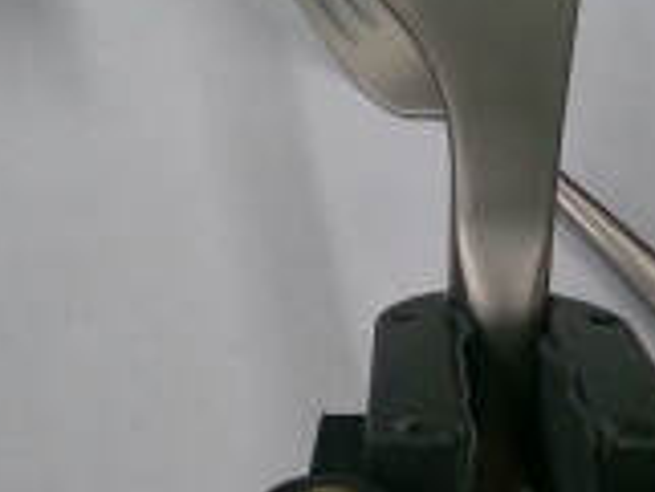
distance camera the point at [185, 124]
20.0 centimetres

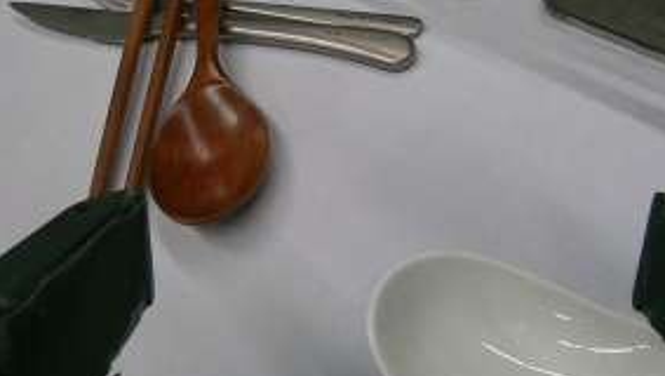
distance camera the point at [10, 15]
28.9 centimetres

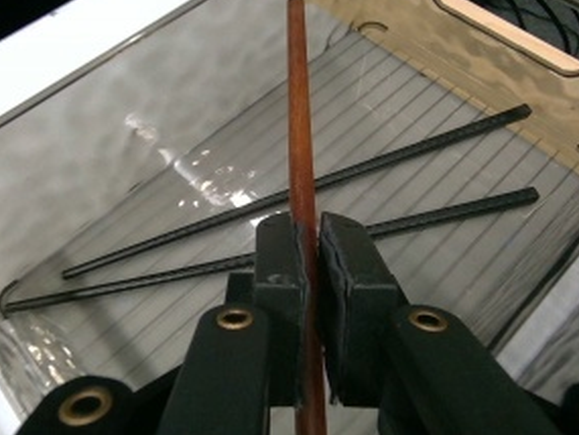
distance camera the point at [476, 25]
22.4 centimetres

